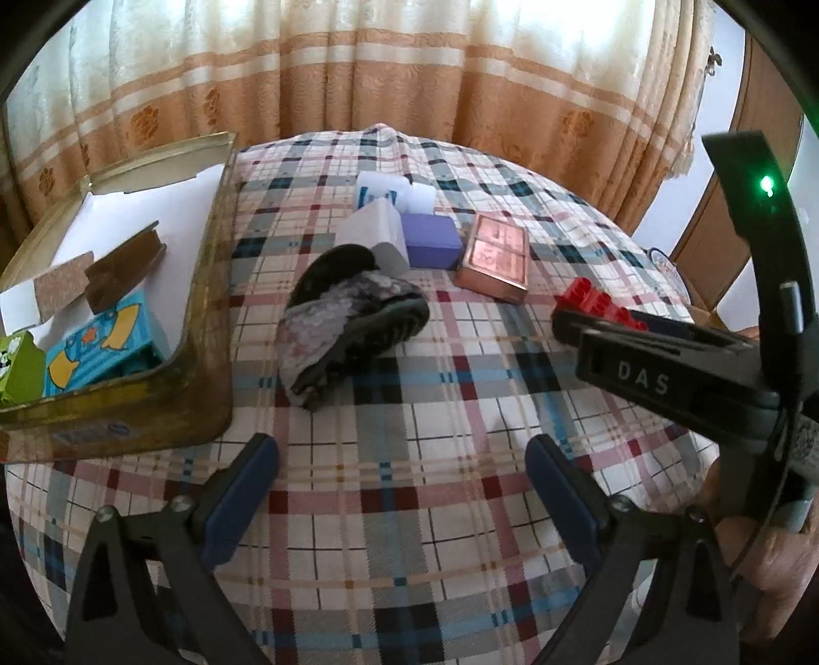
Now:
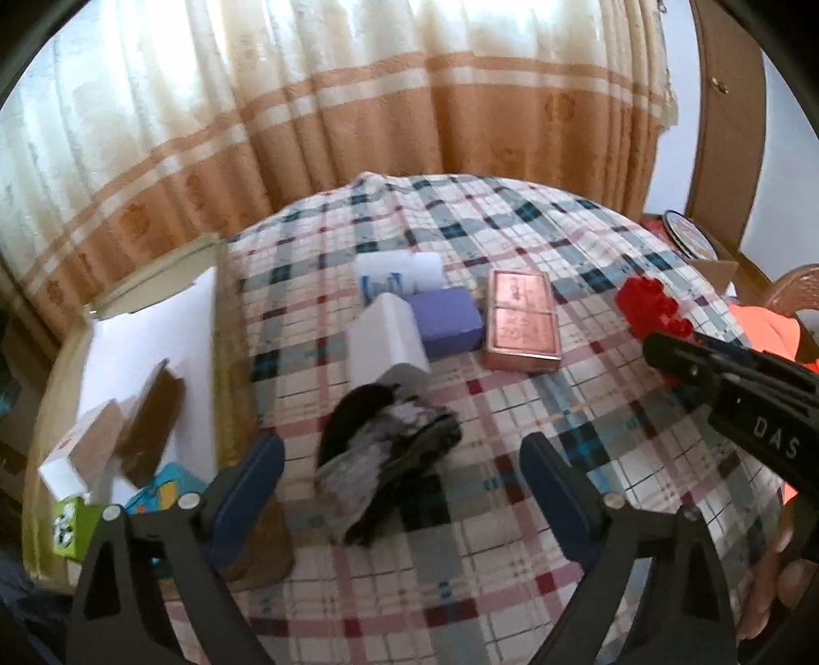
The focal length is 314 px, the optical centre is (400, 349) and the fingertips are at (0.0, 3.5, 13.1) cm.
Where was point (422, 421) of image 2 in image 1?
[396, 289]
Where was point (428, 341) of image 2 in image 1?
[410, 246]
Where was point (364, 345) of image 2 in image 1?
[352, 233]
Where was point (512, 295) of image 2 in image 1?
[492, 234]
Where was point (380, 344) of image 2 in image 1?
[368, 231]
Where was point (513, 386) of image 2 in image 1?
[479, 305]
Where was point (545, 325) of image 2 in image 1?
[518, 263]
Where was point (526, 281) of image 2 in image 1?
[507, 229]
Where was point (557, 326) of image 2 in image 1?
[528, 271]
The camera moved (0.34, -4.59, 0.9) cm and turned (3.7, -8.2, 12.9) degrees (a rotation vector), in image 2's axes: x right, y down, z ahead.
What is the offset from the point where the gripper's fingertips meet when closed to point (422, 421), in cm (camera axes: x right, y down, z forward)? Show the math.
Match in image 1: (396, 289)
Lens distortion: small
Without the rotation = (396, 289) rotated by (-3.7, 8.2, -12.9) degrees = (430, 307)
Disparity in y = 307 - 421 = -114 px
Pixels from centre = 307 - 349 = -42 px
Depth = (focal length * move down - pixels from centre * move ahead) / disparity = (314 * (-4.59) - (-42) * 0.9) / (-114) = (-1441.26 - (-37.8)) / (-114) = -1403.46 / (-114) = 12.3 cm
Right of the camera = (x - centre x) * depth / focal length = (422 - 400) * 12.3 / 314 = 0.9 cm
Down from the camera = (y - centre y) * depth / focal length = (421 - 349) * 12.3 / 314 = 2.8 cm
From the fingertips = (right, down, depth) - fingertips = (0.9, 2.8, 12.3) - (0.0, 3.5, 13.1) = (0.9, -0.7, -0.8) cm
Between the fingers? yes
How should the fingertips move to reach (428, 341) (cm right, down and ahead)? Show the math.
Match in image 1: (410, 246)
Lens distortion: small
Without the rotation = (410, 246) rotated by (-3.7, 8.2, -12.9) degrees = (434, 262)
Disparity in y = 262 - 341 = -79 px
Pixels from centre = 262 - 349 = -87 px
Depth = (focal length * move down - pixels from centre * move ahead) / disparity = (314 * (-4.59) - (-87) * 0.9) / (-79) = (-1441.26 - (-78.3)) / (-79) = -1362.96 / (-79) = 17.3 cm
Right of the camera = (x - centre x) * depth / focal length = (428 - 400) * 17.3 / 314 = 1.5 cm
Down from the camera = (y - centre y) * depth / focal length = (341 - 349) * 17.3 / 314 = -0.4 cm
From the fingertips = (right, down, depth) - fingertips = (1.5, -0.4, 17.3) - (0.0, 3.5, 13.1) = (1.5, -3.9, 4.2) cm
Between the fingers? no
